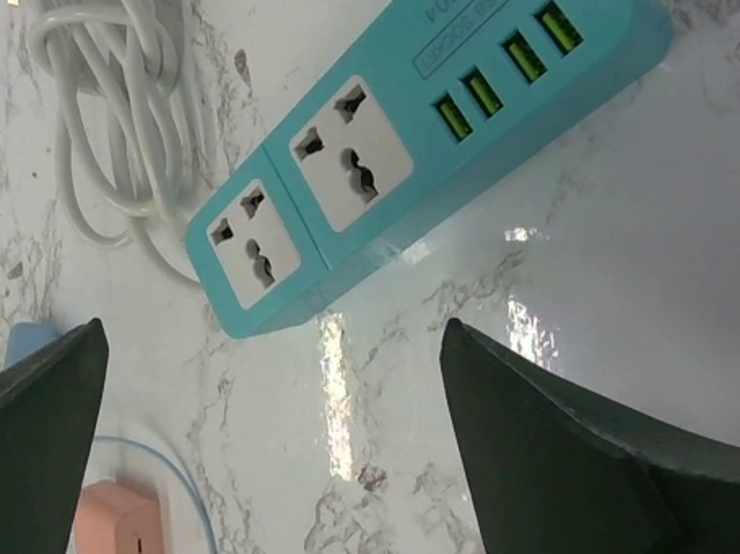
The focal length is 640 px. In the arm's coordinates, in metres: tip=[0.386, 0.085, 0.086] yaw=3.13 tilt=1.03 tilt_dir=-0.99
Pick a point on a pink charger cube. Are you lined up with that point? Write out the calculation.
Pink charger cube: at (117, 530)
Going straight down, the gripper lands at: (431, 302)
Error right in the picture ≈ -0.158 m
Error up in the picture ≈ -0.125 m
Picture right, in the arm's axes = (cos(yaw), sin(yaw)) = (cos(3.13), sin(3.13)) = (-1.000, 0.012)
Picture up, in the arm's axes = (-sin(yaw), cos(yaw)) = (-0.012, -1.000)
Move = error right * picture right + error up * picture up = -0.158 * (-1.000, 0.012) + (-0.125) * (-0.012, -1.000) = (0.160, 0.123) m
New position = tip + move = (0.386, 0.085) + (0.160, 0.123) = (0.546, 0.208) m
Length of the move = sqrt(0.160^2 + 0.123^2) = 0.202 m
Lined up (within 0.02 m)? 0.202 >= 0.02, so no
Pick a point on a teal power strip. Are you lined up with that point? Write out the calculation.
Teal power strip: at (527, 23)
Going straight down, the gripper lands at: (431, 302)
Error right in the picture ≈ 0.043 m
Error up in the picture ≈ 0.073 m
Picture right, in the arm's axes = (cos(yaw), sin(yaw)) = (cos(3.13), sin(3.13)) = (-1.000, 0.012)
Picture up, in the arm's axes = (-sin(yaw), cos(yaw)) = (-0.012, -1.000)
Move = error right * picture right + error up * picture up = 0.043 * (-1.000, 0.012) + 0.073 * (-0.012, -1.000) = (-0.044, -0.072) m
New position = tip + move = (0.386, 0.085) + (-0.044, -0.072) = (0.342, 0.013) m
Length of the move = sqrt((-0.044)^2 + (-0.072)^2) = 0.084 m
Lined up (within 0.02 m)? 0.084 >= 0.02, so no
